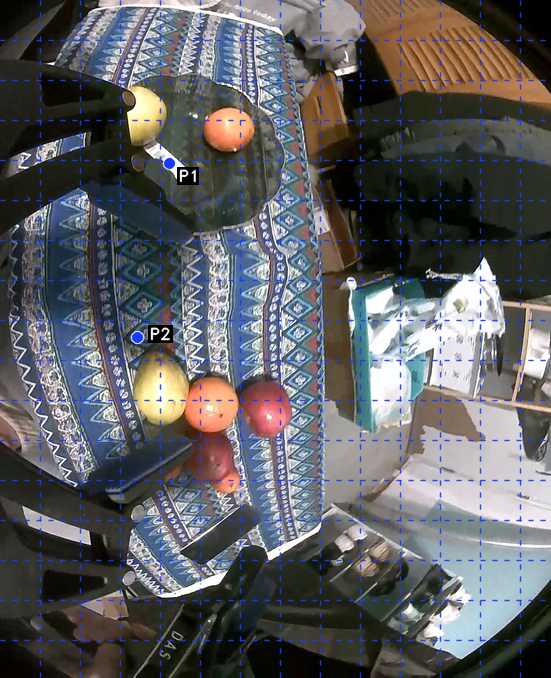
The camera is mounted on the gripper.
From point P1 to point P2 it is 21 cm.
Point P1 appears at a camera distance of 25 cm.
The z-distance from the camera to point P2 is 25 cm.
